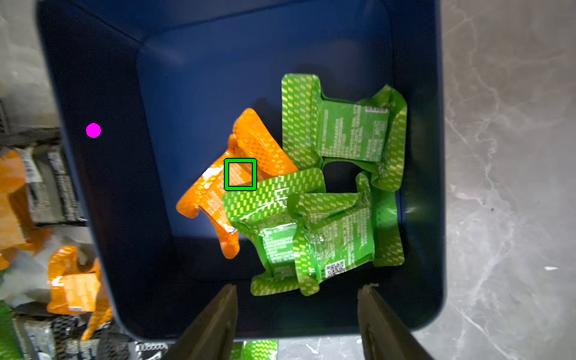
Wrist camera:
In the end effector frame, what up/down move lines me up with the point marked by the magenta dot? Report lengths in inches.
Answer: A correction of 2.3 inches up.
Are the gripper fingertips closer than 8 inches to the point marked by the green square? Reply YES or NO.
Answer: YES
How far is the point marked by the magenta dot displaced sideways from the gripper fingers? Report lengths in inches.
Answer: Around 4.6 inches to the left.
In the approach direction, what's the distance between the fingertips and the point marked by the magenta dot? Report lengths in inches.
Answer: The point marked by the magenta dot: 2.1 inches.
